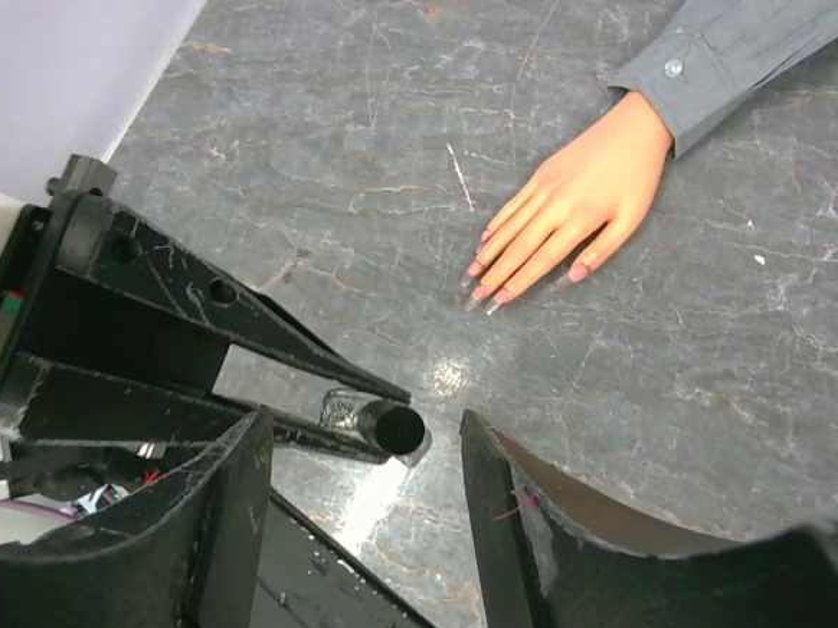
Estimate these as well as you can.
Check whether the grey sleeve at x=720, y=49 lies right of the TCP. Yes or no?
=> Yes.
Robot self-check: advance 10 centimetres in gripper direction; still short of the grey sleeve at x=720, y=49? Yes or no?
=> Yes.
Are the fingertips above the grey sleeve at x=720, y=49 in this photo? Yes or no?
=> No.
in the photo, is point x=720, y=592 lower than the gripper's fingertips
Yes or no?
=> Yes.
